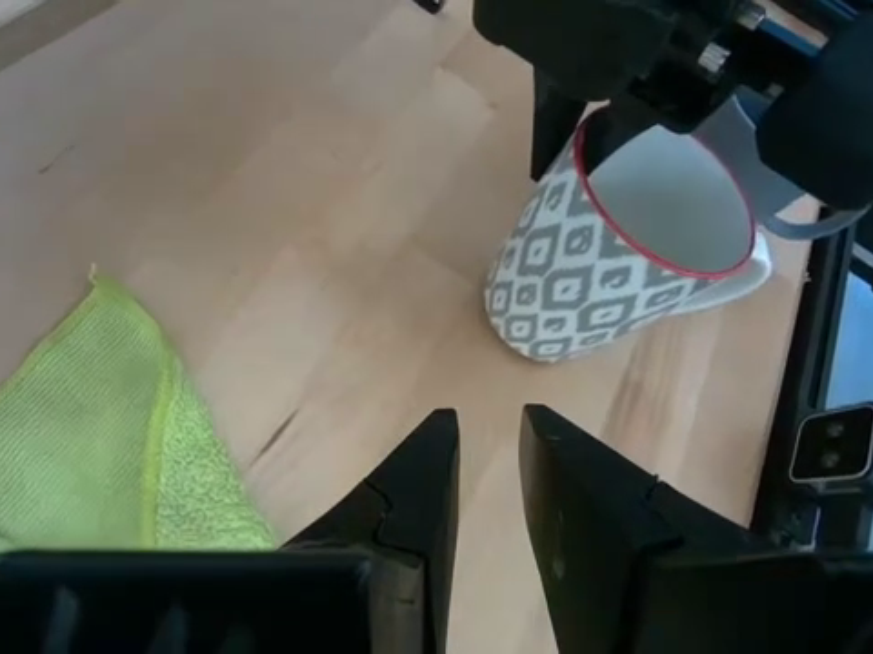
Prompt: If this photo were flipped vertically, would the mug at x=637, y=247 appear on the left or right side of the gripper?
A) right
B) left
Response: A

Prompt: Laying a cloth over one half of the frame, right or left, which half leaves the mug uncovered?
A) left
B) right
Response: A

